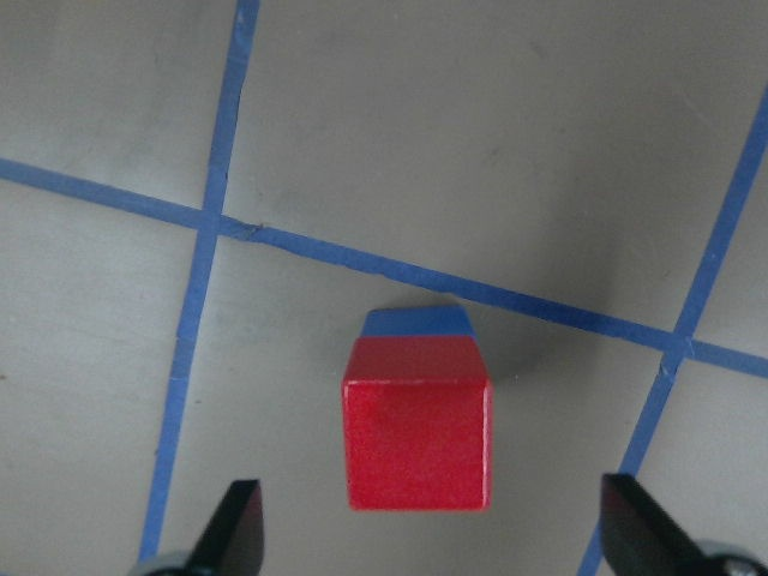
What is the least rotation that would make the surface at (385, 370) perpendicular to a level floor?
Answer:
Around 1 deg.
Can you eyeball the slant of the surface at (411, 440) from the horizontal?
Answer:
Around 7 deg.
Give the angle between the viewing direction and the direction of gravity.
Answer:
Around 13 deg.
